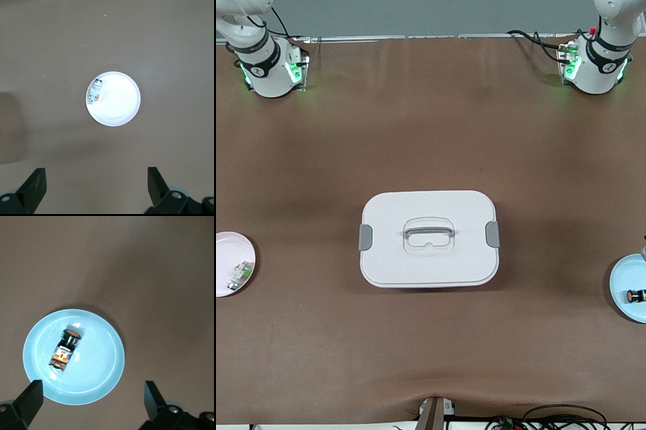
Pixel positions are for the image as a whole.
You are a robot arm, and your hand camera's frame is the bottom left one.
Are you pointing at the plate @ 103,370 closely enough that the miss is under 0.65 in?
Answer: no
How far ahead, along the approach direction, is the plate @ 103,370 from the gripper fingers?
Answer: Along where the gripper points, the separation between its tips and the plate @ 103,370 is 16.7 cm.
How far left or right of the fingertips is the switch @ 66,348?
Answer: The side-to-side move that centers the gripper on the switch @ 66,348 is 5.4 cm left.
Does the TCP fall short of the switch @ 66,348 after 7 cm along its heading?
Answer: yes
